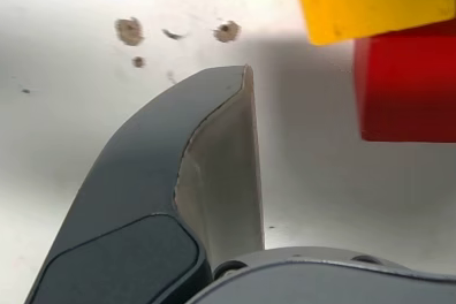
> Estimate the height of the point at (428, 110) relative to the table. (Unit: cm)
4.2
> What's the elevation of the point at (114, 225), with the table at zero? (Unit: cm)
11.2
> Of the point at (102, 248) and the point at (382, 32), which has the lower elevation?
point at (382, 32)
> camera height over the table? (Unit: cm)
15.6
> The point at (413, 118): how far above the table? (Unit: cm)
4.2
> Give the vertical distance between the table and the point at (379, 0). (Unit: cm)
4.3
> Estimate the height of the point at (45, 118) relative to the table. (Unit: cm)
0.0
